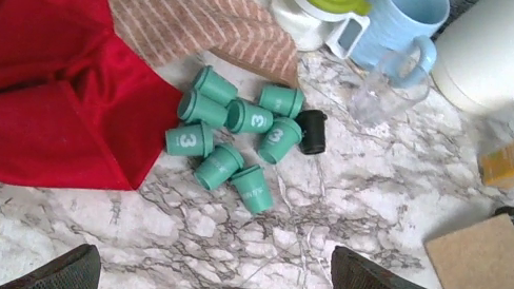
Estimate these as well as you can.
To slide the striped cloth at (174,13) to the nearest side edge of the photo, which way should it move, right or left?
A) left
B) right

A)

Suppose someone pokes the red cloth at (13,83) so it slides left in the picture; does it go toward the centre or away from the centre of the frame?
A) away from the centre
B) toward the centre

A)

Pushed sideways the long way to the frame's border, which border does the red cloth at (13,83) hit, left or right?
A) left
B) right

B)

